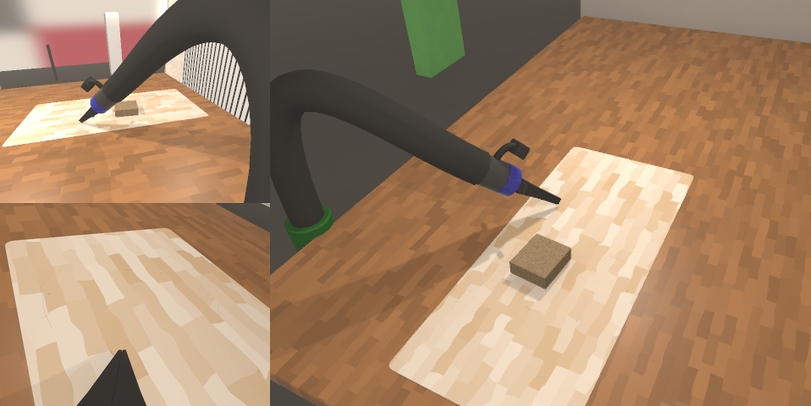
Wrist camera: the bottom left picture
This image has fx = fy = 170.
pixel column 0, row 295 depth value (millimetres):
174
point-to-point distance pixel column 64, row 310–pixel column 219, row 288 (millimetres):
210
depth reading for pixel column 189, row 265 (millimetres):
282
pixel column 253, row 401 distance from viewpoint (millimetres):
153
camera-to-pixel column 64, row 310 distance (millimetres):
177
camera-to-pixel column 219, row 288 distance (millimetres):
254
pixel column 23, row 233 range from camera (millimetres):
254
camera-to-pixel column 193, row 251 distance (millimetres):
317
